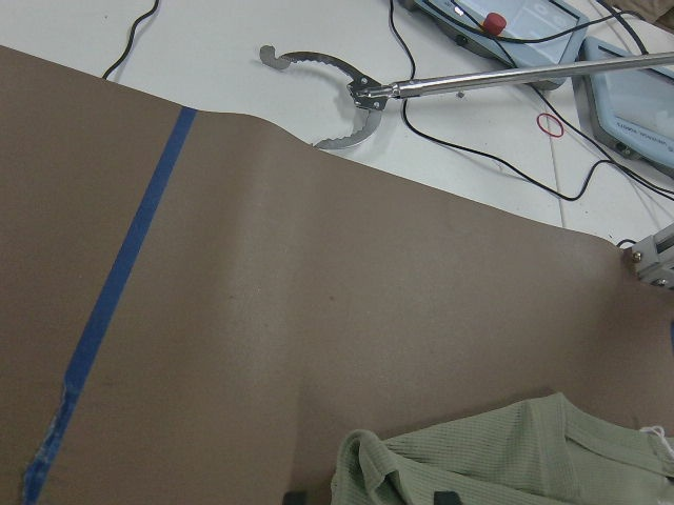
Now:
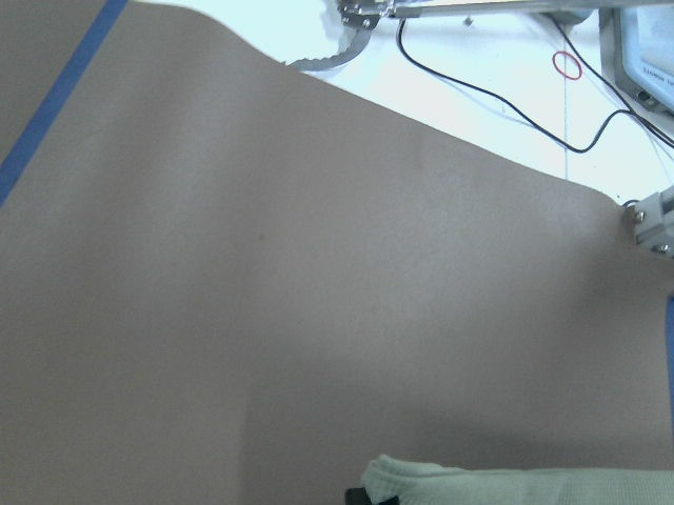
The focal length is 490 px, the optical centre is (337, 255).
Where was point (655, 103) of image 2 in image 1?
[631, 152]
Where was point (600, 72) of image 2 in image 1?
[579, 128]
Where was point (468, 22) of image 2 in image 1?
[460, 95]
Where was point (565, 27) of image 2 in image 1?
[544, 93]
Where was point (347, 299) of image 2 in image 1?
[407, 346]
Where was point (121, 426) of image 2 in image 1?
[243, 468]
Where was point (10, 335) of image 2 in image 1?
[146, 396]
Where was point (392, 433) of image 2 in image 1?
[461, 459]
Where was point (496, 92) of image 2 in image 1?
[492, 153]
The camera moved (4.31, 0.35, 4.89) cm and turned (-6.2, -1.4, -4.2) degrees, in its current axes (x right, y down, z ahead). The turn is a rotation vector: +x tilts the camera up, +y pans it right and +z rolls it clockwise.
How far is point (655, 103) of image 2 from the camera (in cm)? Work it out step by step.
Same point in image 1: (631, 152)
Lens distortion: small
Corrected for the turn = (631, 152) rotated by (6.2, 1.4, 4.2) degrees = (665, 117)
Disparity in y = 117 - 103 = 14 px
Pixels from centre = 117 - 255 = -138 px
Depth = (focal length * move down - pixels from centre * move ahead) / disparity = (490 * 0.35 - (-138) * 4.89) / 14 = (171.5 - (-674.82)) / 14 = 846.32 / 14 = 60.5 cm
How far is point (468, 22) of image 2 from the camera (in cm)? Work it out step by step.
Same point in image 1: (460, 95)
Lens distortion: small
Corrected for the turn = (460, 95) rotated by (6.2, 1.4, 4.2) degrees = (492, 43)
Disparity in x = 492 - 468 = 24 px
Pixels from centre = 492 - 337 = 155 px
Depth = (focal length * move right - pixels from centre * move ahead) / disparity = (490 * 4.31 - 155 * 4.89) / 24 = (2111.9 - 757.95) / 24 = 1353.95 / 24 = 56.4 cm
